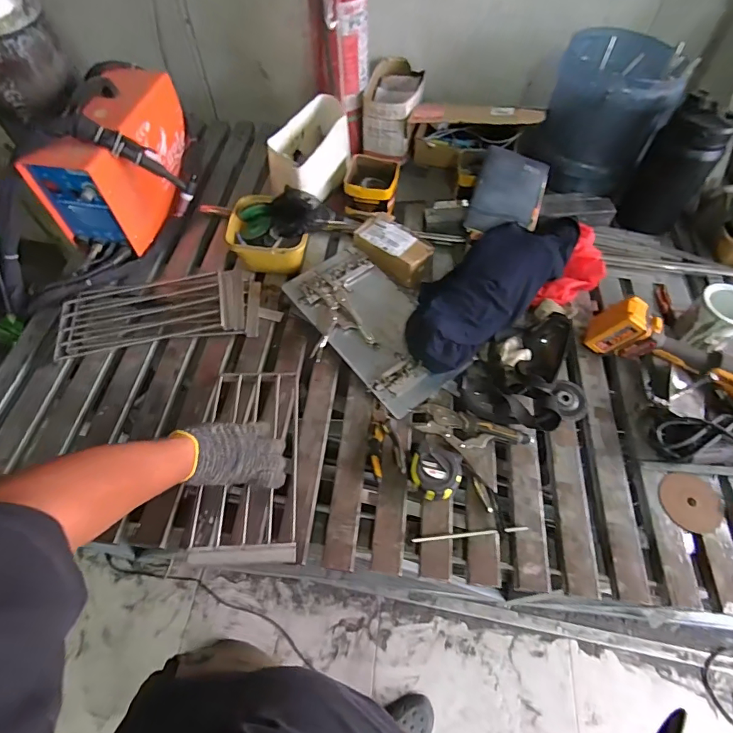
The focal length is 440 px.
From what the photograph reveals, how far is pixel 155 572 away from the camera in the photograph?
1.421 m

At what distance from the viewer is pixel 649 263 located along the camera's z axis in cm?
101.9

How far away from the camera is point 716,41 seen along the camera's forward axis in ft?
3.582

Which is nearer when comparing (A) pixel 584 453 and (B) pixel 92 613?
(A) pixel 584 453

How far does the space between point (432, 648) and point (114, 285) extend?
133.4 centimetres

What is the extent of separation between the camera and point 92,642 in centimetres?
139.7

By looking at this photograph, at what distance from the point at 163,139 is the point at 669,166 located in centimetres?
114.8

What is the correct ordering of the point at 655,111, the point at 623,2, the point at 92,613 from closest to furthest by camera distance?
the point at 655,111 < the point at 623,2 < the point at 92,613

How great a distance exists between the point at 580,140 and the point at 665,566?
2.967 ft

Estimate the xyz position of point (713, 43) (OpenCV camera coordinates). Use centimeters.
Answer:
(88.4, -82.2, 110.0)

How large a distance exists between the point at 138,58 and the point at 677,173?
1.416 meters

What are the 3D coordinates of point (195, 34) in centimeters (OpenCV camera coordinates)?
(-46.0, -89.3, 117.7)

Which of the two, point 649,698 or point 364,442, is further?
point 649,698

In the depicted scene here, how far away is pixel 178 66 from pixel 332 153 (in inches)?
24.16

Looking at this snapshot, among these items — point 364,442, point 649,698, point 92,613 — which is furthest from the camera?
point 92,613

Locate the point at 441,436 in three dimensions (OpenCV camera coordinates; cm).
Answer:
(13.6, 12.6, 78.7)

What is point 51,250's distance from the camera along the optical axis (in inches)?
66.91

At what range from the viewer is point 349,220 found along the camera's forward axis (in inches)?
43.52

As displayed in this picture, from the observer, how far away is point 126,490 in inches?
18.10

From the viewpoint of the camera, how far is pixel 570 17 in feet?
3.518

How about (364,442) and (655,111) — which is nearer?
(364,442)

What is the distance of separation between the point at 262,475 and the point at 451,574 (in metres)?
0.329

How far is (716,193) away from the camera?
995mm
